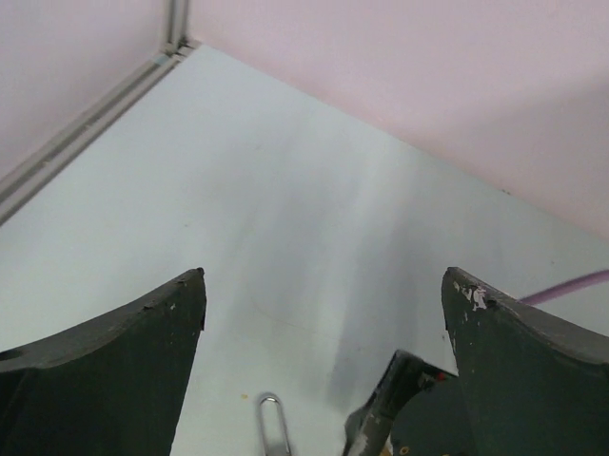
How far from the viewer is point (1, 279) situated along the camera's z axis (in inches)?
14.62

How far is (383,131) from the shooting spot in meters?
0.69

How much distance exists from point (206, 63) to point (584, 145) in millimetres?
609

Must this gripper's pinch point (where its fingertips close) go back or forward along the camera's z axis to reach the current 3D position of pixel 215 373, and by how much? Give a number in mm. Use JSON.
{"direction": "forward", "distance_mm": 228}

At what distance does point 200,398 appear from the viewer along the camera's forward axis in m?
0.36

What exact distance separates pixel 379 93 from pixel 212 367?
0.49 meters

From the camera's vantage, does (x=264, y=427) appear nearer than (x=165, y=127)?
Yes

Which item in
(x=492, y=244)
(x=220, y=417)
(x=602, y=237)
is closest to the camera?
(x=220, y=417)

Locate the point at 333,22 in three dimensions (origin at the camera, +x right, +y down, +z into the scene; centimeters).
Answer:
(4.4, -30.5, 60.3)

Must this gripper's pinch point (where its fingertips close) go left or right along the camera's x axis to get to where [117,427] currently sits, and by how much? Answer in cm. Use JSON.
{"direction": "left", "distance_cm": 4.7}

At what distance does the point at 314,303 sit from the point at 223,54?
0.45 m

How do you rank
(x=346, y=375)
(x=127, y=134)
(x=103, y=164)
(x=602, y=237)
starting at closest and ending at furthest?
(x=346, y=375) < (x=103, y=164) < (x=127, y=134) < (x=602, y=237)

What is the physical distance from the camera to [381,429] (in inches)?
11.23

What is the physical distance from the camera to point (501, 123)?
0.64 m

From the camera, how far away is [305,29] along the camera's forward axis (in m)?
0.62

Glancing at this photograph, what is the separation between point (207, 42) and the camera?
68.3 cm

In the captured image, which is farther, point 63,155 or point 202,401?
point 63,155

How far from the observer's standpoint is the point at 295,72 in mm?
676

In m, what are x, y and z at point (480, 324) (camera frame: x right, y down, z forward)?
(0.048, 0.027, 0.110)

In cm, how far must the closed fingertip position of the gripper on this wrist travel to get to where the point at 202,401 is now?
26.7

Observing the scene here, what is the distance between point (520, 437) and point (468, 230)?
0.56 m

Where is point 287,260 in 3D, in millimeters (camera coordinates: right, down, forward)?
(-18, 38, 473)

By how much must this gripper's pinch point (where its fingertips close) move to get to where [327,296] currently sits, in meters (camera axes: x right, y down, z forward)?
(0.020, 0.058, 0.312)

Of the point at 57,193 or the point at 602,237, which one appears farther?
the point at 602,237

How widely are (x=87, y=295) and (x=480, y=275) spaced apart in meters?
0.48

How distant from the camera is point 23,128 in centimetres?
46.6

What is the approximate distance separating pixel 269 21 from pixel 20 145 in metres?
0.38
